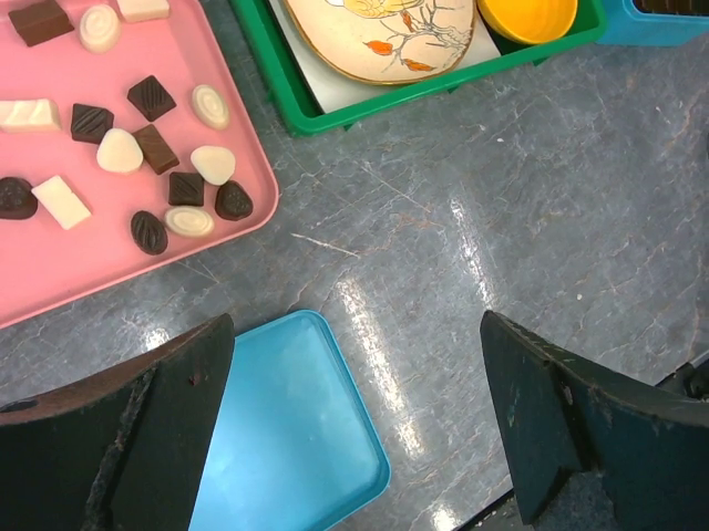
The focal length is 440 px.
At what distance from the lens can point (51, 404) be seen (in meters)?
0.073

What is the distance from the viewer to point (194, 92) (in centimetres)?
35.3

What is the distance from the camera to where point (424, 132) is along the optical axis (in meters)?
0.443

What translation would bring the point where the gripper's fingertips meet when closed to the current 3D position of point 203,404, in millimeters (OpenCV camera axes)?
(-42, 20, -29)

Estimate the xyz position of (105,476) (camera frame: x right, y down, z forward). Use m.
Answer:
(-0.044, 0.036, 0.075)

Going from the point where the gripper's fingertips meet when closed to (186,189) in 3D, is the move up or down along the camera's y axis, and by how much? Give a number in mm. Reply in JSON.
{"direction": "up", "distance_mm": 81}

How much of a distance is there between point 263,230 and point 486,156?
25.4 cm

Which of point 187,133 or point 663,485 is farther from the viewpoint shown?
point 187,133

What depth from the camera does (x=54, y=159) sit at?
32.8cm

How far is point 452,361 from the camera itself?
17.34 inches

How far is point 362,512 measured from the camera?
15.74 inches

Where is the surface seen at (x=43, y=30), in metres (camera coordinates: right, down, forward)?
(-0.235, -0.176, 0.319)

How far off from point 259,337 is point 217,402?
24.7cm

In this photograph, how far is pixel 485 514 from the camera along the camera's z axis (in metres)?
0.446

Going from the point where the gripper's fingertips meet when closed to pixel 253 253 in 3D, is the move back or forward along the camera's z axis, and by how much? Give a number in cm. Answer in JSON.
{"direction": "forward", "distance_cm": 22.8}

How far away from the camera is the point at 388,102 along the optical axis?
0.362 metres

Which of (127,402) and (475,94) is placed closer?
(127,402)

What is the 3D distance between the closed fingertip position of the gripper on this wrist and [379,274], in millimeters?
269

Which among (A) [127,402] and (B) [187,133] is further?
(B) [187,133]

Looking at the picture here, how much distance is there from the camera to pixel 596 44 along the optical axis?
21.07 inches

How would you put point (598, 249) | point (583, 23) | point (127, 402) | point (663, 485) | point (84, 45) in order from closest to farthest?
point (663, 485) → point (127, 402) → point (84, 45) → point (583, 23) → point (598, 249)

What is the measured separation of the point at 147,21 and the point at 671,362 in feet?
2.268

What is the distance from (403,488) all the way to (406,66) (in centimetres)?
40.3

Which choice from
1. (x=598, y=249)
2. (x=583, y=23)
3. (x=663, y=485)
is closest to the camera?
(x=663, y=485)

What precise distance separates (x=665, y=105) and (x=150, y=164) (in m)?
0.633

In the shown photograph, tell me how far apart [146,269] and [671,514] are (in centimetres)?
34.7

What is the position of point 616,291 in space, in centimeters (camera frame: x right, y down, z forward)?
(31.2, 2.9, 52.5)
